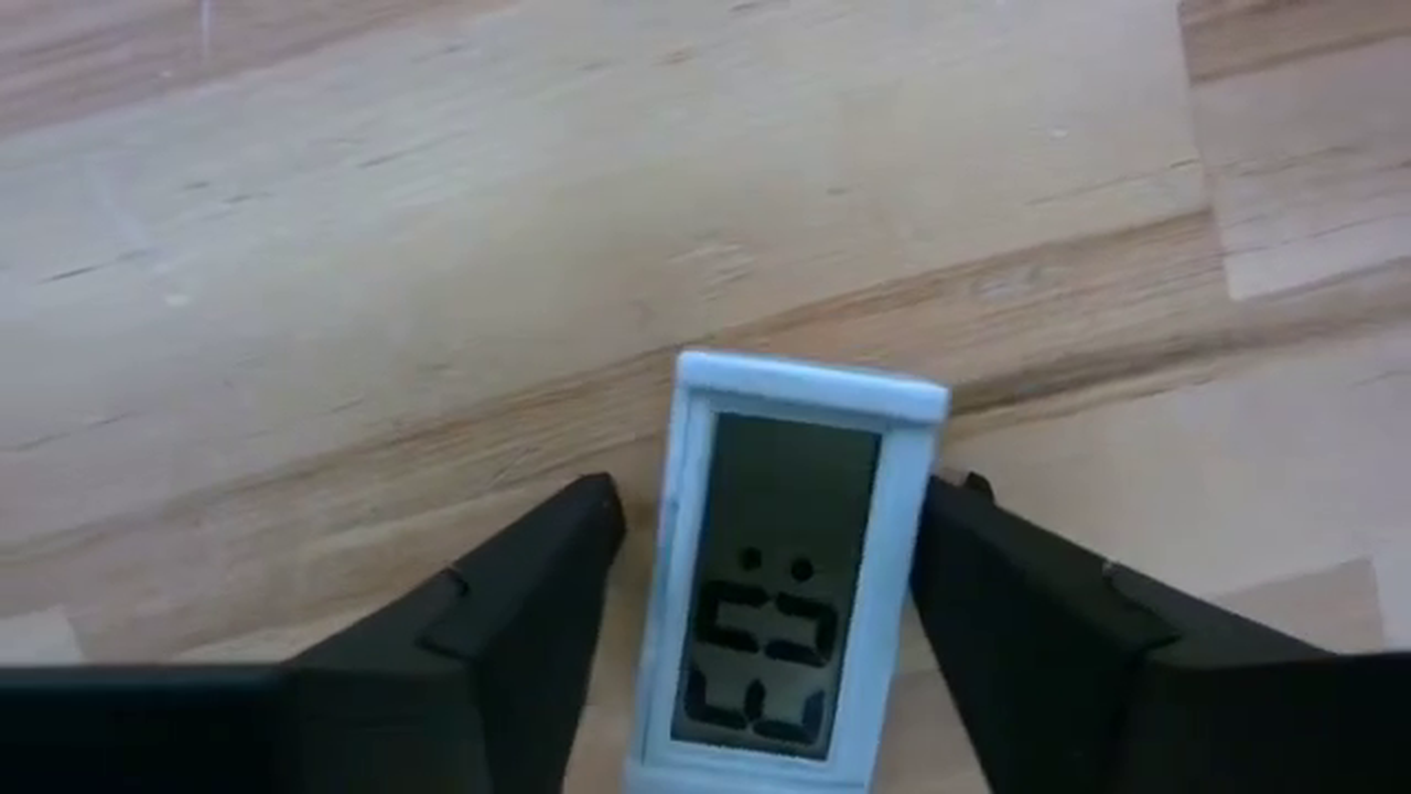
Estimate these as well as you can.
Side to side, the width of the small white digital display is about 0.022 m.
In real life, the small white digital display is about 0.047 m long.
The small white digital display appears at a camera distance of 0.098 m.
